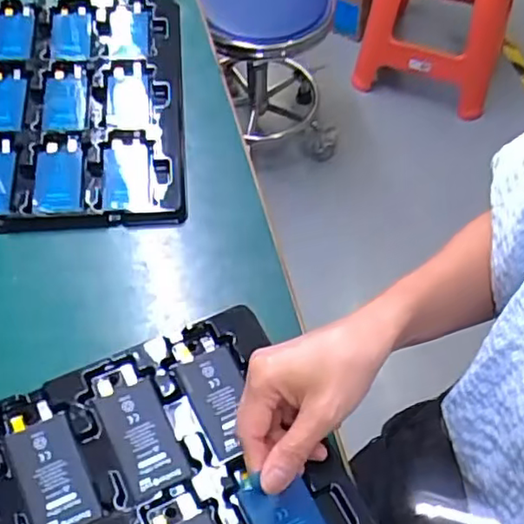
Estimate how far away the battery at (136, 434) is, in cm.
43.7
